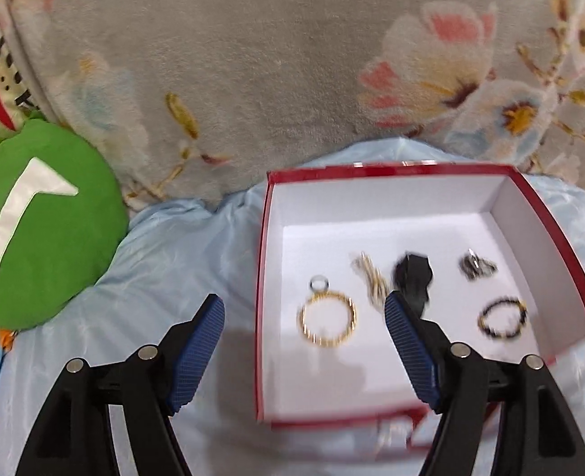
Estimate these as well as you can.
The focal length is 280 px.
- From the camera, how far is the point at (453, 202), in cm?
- 32.8 cm.
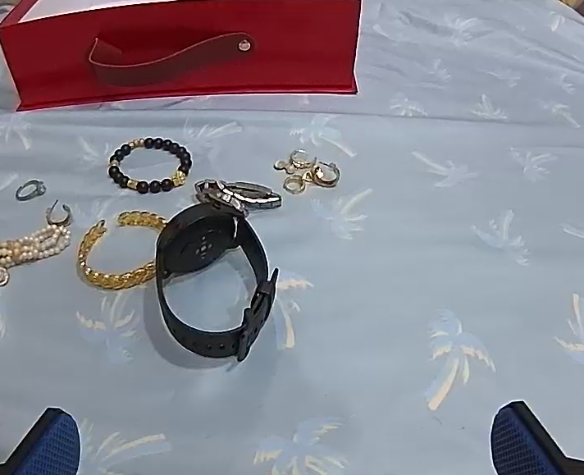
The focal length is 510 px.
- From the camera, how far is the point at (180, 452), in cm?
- 20.7 cm.
